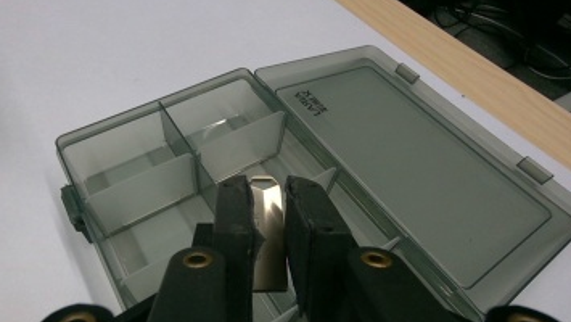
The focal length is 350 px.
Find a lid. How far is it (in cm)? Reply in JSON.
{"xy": [464, 200], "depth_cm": 22.6}
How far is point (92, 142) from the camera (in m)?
0.210
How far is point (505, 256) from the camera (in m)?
0.204
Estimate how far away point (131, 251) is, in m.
0.204
